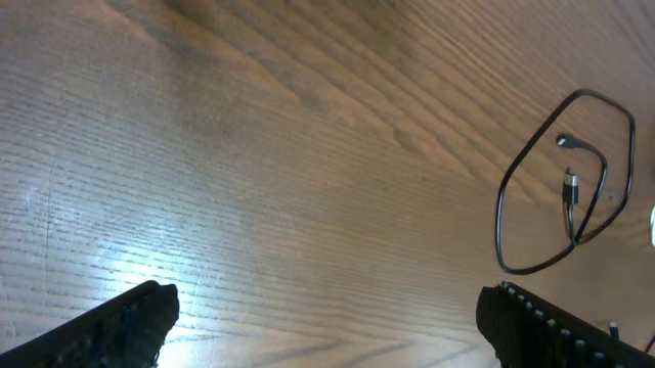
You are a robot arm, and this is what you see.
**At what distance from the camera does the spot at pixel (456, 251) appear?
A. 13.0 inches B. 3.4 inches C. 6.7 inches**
A

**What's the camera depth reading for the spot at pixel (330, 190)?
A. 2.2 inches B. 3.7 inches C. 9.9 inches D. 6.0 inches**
C

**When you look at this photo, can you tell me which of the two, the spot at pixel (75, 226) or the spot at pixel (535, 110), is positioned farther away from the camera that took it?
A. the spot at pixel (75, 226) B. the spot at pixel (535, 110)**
B

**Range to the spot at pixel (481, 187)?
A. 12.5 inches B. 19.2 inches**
A

